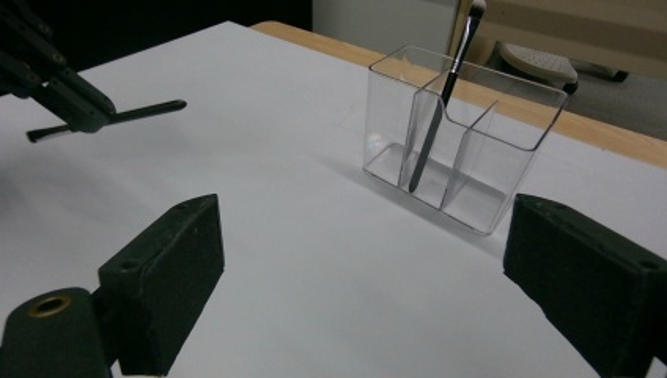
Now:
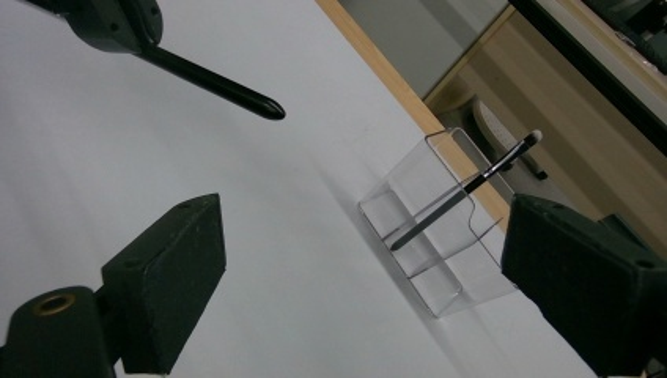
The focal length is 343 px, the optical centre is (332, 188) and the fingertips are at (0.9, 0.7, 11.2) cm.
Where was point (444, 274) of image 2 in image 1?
[478, 190]
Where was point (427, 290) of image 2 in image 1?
[465, 213]
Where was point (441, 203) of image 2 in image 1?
[429, 122]
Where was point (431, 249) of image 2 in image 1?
[444, 168]
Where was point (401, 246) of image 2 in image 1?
[418, 183]
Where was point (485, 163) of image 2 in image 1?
[450, 59]
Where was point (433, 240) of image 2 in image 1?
[440, 159]
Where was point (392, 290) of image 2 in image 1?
[426, 227]
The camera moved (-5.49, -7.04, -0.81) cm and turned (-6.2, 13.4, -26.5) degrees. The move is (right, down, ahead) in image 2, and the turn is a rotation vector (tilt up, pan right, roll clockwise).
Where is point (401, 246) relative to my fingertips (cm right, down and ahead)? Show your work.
In image 1: (418, 183)
Lens distortion: small
Without the rotation = (418, 183) rotated by (6.2, -13.4, 26.5) degrees = (341, 167)
Parallax in y = 167 - 246 = -79 px
Pixels from centre = 167 - 188 = -21 px
Depth = (focal length * move down - pixels from centre * move ahead) / parallax = (343 * (-7.04) - (-21) * (-0.81)) / (-79) = (-2414.72 - 17.01) / (-79) = -2431.73 / (-79) = 30.8 cm
Right of the camera = (x - centre x) * depth / focal length = (401 - 332) * 30.8 / 343 = 6.2 cm
Down from the camera = (y - centre y) * depth / focal length = (246 - 188) * 30.8 / 343 = 5.2 cm
From the fingertips = (right, down, depth) - fingertips = (6.2, 5.2, 30.8) - (0.9, 0.7, 11.2) = (5.3, 4.5, 19.6) cm
If I closed now, would that point be between the fingertips? no
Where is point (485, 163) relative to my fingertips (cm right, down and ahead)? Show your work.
In image 1: (450, 59)
Lens distortion: small
Without the rotation = (450, 59) rotated by (6.2, -13.4, 26.5) degrees = (422, 74)
Parallax in y = 74 - 163 = -89 px
Pixels from centre = 74 - 188 = -114 px
Depth = (focal length * move down - pixels from centre * move ahead) / parallax = (343 * (-7.04) - (-114) * (-0.81)) / (-89) = (-2414.72 - 92.34) / (-89) = -2507.06 / (-89) = 28.2 cm
Right of the camera = (x - centre x) * depth / focal length = (485 - 332) * 28.2 / 343 = 12.6 cm
Down from the camera = (y - centre y) * depth / focal length = (163 - 188) * 28.2 / 343 = -2.1 cm
From the fingertips = (right, down, depth) - fingertips = (12.6, -2.1, 28.2) - (0.9, 0.7, 11.2) = (11.7, -2.8, 17.0) cm
If I closed now, would that point be between the fingertips? no
